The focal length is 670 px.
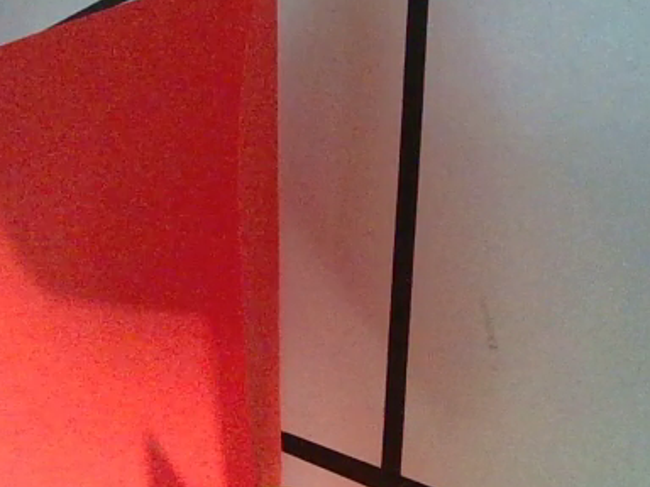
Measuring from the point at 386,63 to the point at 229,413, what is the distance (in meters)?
0.064

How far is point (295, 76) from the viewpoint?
0.414ft

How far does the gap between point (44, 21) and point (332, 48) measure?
0.442 feet

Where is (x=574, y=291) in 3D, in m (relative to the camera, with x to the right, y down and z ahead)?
(0.031, 0.006, 0.088)

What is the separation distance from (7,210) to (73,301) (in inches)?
0.76

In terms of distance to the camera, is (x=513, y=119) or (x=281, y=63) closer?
(x=513, y=119)

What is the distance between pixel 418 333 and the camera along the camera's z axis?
0.344ft

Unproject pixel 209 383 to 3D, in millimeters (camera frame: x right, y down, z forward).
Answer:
(-20, 24, 113)

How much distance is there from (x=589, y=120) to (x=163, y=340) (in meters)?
0.072

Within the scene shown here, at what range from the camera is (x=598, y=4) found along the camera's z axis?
8.8cm

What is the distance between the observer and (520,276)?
0.307 feet

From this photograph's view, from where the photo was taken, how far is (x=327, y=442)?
4.61 inches

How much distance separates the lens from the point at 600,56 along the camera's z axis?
3.44 inches

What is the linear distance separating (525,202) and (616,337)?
2.1cm

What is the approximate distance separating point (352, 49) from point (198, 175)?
3.4 centimetres

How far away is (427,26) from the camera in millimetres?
106

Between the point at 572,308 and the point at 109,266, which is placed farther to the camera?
the point at 109,266

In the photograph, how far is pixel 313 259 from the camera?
0.397ft

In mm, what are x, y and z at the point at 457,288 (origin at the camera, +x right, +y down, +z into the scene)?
(19, 7, 100)

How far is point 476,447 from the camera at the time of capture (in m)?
0.097

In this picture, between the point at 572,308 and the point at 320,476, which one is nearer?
the point at 572,308
